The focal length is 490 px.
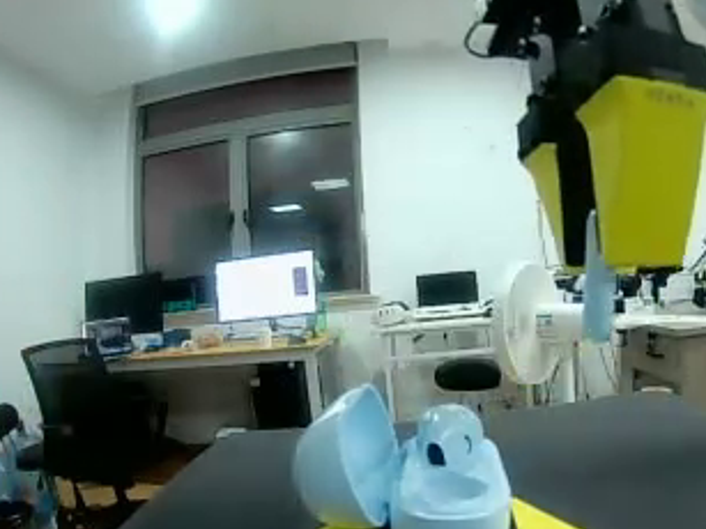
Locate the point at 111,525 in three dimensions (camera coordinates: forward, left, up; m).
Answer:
(1.674, 1.098, -1.048)

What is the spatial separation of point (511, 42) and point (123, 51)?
121.65 inches

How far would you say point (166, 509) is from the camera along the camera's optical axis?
0.427m

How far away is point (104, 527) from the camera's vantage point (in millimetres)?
1656

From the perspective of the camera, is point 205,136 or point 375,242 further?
point 205,136

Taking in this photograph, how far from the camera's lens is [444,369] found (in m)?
1.984

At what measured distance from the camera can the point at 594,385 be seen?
2.161m

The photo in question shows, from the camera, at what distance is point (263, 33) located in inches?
105.21

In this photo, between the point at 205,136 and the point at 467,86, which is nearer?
the point at 467,86

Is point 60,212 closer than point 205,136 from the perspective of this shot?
Yes

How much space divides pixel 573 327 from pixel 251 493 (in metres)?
0.897

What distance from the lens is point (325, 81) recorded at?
3.050 metres

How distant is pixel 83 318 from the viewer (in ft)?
9.161

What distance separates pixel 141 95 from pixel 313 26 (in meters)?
1.368

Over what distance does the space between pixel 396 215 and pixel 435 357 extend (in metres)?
0.941

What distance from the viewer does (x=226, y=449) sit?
0.617 m

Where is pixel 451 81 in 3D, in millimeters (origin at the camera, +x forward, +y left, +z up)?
(2828, -571, 1152)
